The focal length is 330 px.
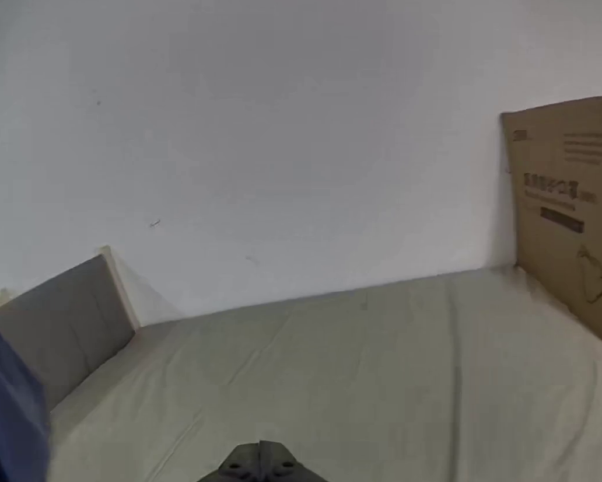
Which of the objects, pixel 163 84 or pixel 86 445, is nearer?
pixel 86 445

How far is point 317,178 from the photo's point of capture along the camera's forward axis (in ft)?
3.551

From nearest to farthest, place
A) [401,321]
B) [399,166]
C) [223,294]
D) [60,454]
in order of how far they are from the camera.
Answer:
[60,454] < [401,321] < [399,166] < [223,294]

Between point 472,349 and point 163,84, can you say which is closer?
point 472,349

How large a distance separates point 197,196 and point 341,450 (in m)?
0.958

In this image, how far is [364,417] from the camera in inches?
20.22

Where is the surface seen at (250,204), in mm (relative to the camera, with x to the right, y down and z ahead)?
(-170, -127, 1129)

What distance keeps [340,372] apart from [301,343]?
186 mm

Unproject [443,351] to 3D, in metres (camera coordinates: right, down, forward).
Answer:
(0.314, 0.222, 0.648)

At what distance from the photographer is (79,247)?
1.261m

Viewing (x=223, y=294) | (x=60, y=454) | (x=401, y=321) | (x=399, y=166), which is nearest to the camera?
(x=60, y=454)

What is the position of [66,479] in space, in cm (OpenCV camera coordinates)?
(-47.3, 46.7, 42.8)

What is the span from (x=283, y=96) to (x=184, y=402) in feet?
3.096

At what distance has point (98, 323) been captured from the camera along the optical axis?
104.4 centimetres

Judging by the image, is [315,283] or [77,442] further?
[315,283]

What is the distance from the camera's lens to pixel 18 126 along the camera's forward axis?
45.78 inches

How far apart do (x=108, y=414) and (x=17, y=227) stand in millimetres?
1285

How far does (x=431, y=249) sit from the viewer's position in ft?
3.559

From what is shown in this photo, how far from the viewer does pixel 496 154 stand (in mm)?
983

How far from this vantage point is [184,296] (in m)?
1.242

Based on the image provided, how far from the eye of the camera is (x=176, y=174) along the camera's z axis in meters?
1.136

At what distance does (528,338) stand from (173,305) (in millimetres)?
1219

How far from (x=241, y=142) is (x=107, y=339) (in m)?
0.877
